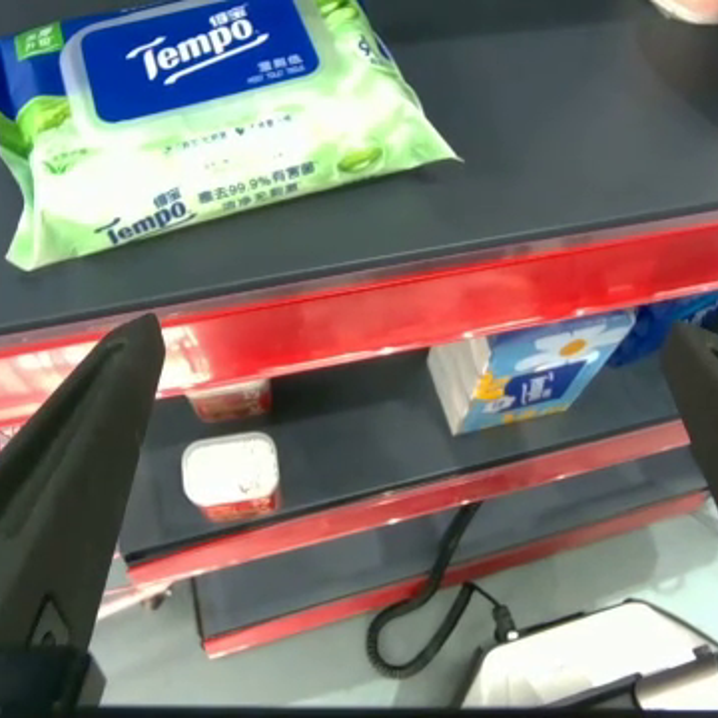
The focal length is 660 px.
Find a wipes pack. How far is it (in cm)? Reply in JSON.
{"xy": [210, 120], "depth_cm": 27.3}
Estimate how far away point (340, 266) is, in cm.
30.4
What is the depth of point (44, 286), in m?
0.291
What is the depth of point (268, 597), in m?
1.015
